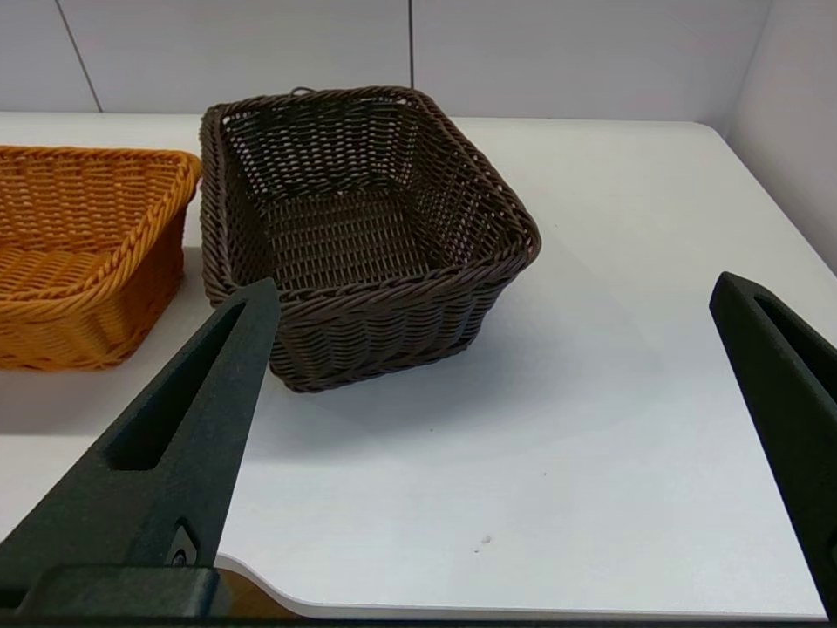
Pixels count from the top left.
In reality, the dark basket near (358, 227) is 20.4 centimetres wide.
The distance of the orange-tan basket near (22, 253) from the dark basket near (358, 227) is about 29.0 centimetres.
